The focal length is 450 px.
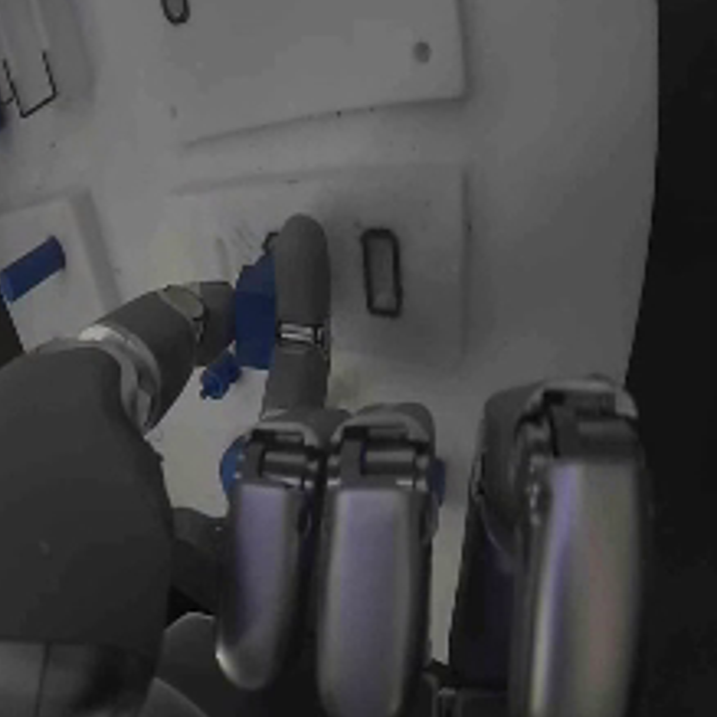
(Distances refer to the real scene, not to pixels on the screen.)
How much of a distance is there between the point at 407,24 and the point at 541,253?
0.206 ft

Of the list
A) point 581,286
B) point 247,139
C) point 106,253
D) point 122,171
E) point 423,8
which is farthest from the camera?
point 106,253

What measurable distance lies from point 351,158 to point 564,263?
69mm

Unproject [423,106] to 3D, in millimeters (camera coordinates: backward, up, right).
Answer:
(-124, 57, 21)

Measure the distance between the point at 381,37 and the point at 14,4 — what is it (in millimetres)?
167

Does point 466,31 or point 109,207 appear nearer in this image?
point 466,31

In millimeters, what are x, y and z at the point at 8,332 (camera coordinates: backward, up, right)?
(-349, 23, -342)

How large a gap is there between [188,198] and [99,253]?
0.086m

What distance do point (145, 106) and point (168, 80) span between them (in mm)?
26

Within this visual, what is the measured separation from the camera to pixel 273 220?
153 millimetres

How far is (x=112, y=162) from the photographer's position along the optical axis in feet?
0.599

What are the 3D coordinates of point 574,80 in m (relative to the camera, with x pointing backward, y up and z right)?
(-0.106, 0.055, 0.060)

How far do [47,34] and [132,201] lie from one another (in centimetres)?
7.5

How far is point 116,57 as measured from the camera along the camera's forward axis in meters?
0.154

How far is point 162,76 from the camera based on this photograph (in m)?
0.142

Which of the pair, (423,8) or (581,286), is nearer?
(423,8)

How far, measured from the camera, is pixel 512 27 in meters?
0.106

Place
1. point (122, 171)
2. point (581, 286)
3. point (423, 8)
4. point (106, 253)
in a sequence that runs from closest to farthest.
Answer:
point (423, 8), point (581, 286), point (122, 171), point (106, 253)

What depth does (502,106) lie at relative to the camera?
0.116 metres

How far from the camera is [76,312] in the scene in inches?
9.11

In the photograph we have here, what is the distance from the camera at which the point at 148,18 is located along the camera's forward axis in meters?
0.132

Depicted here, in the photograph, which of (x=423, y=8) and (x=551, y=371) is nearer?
(x=423, y=8)

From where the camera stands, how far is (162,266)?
0.656 feet
